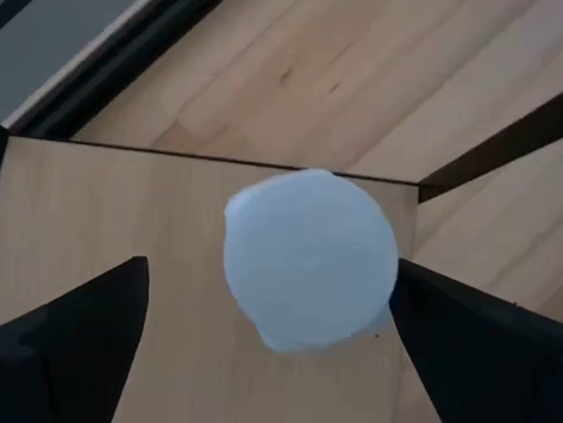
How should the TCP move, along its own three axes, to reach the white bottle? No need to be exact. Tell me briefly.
5 millimeters right, 20 millimeters up and 21 millimeters back, gripper frame.
